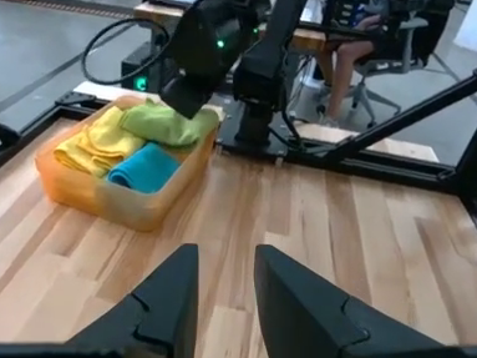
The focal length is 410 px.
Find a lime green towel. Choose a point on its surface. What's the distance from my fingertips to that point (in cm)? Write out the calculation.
Where the fingertips would meet: pixel (233, 266), depth: about 11.0 cm
Lime green towel: pixel (152, 121), depth: about 62.2 cm
Ahead = object depth - fingertip depth = 62.2 - 11.0 = 51.2 cm
Right of the fingertips: about -7.7 cm
Down from the fingertips: about -13.2 cm
Straight-line distance = sqrt(ahead^2 + right^2 + down^2) = sqrt(51.2^2 + (-7.7)^2 + (-13.2)^2) = 53.4 cm
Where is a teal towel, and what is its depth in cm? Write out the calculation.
Location: (145, 171)
Edge pixels: (128, 158), (162, 186)
Size in pixels = sqrt((162 - 128)^2 + (186 - 158)^2) = 44 px
Physical size: about 5.8 cm
Distance from the camera = focal length * physical size / size in pixels = 410 * 5.8 / 44 = 54.0 cm
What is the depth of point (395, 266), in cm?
52.9
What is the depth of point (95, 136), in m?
0.592
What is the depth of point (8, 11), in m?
4.878
